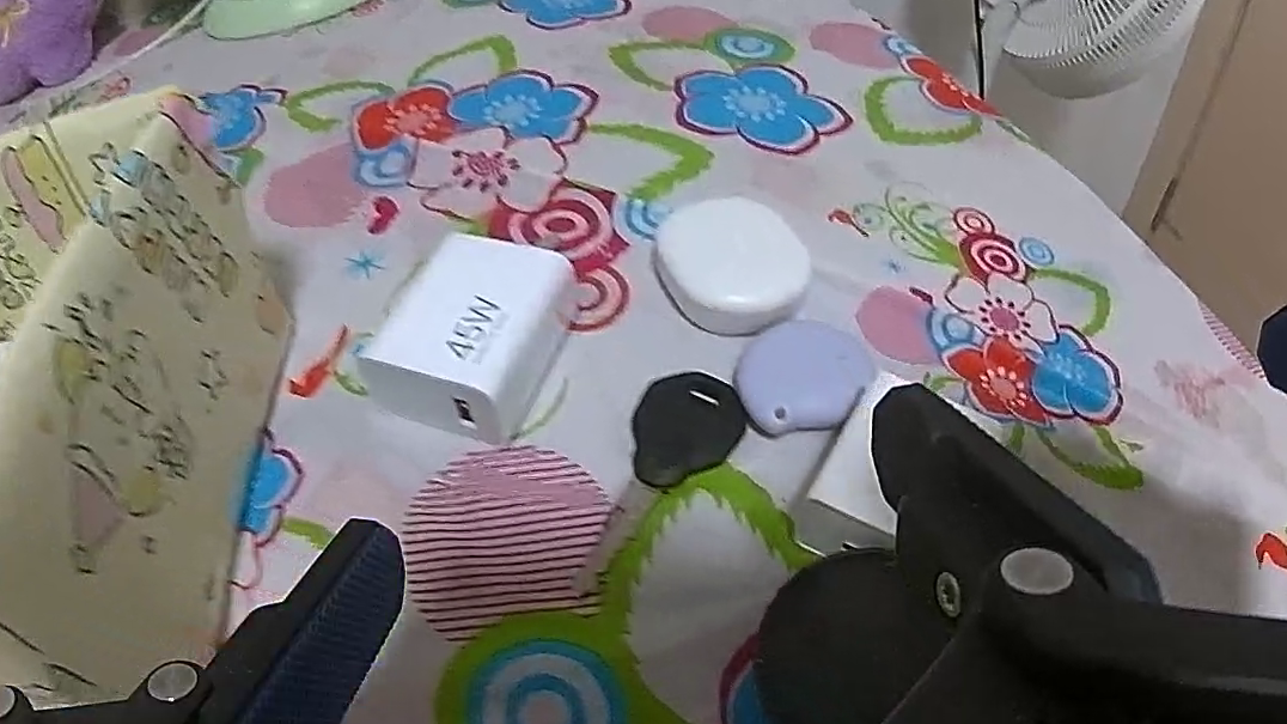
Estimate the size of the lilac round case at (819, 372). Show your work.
Physical size ≈ 4.2 cm
Endpoints: (734, 385), (873, 365)
Size in the image = √((873 - 734)² + (385 - 365)²) = 140 px
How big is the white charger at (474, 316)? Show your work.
Physical size ≈ 6.0 cm
Endpoints: (421, 423), (511, 243)
Size in the image = √((511 - 421)² + (423 - 243)²) = 201 px
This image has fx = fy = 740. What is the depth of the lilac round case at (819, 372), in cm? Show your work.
Depth = focal length · physical size / size in the image = 740 · 4.2 / 140 = 22.2 cm
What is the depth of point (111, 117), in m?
0.15
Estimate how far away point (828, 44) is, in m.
0.39
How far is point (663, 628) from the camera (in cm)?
16.5
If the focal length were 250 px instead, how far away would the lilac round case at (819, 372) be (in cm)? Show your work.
Depth = focal length · physical size / size in the image = 250 · 4.2 / 140 = 7.5 cm
